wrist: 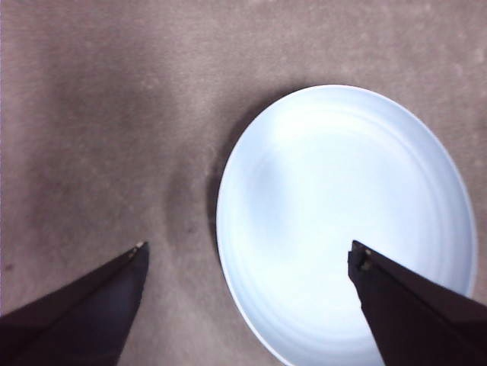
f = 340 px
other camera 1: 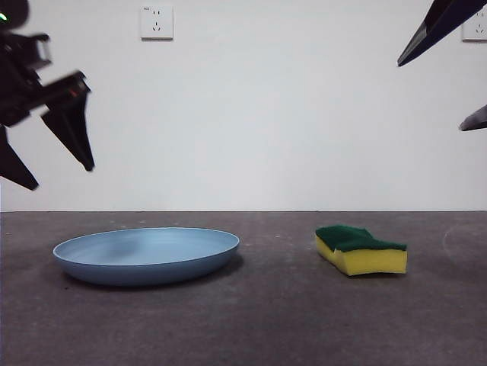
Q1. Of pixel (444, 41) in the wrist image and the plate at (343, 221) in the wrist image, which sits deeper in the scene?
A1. Pixel (444, 41) in the wrist image

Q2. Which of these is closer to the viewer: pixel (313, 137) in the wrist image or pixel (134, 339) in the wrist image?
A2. Pixel (134, 339) in the wrist image

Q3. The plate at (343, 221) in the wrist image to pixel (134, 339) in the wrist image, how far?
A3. 0.16 m

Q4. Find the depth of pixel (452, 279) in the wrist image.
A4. 0.27 m

